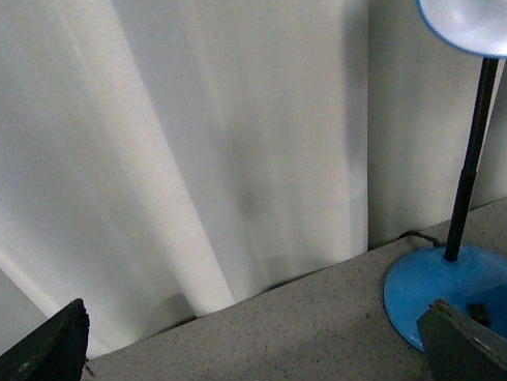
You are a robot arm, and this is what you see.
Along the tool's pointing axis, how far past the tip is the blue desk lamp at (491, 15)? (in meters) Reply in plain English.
To be level with the blue desk lamp at (491, 15), the gripper must still advance 0.162 m.

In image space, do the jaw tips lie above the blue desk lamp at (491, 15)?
No.

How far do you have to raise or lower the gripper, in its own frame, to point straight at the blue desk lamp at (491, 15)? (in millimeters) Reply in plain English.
For the arm to point straight at the blue desk lamp at (491, 15), its up/down shift in the gripper frame is 59 mm up.

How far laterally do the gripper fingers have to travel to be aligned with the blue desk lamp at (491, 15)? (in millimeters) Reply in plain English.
The side offset from the fingertips to the blue desk lamp at (491, 15) works out to 135 mm right.

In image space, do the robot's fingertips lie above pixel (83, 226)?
No.

